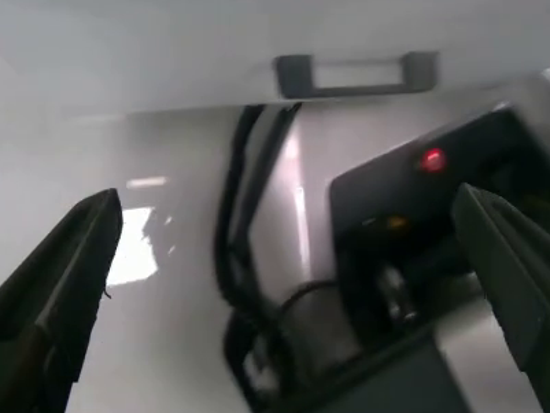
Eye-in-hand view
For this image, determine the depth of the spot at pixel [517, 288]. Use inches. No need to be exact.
about 4 inches
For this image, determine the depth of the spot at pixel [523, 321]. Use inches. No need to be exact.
about 4 inches
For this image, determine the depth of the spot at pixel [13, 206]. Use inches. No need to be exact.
about 26 inches
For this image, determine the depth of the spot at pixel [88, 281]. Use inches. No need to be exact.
about 4 inches
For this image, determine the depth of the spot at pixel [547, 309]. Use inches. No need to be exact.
about 3 inches
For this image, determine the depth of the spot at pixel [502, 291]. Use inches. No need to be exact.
about 4 inches
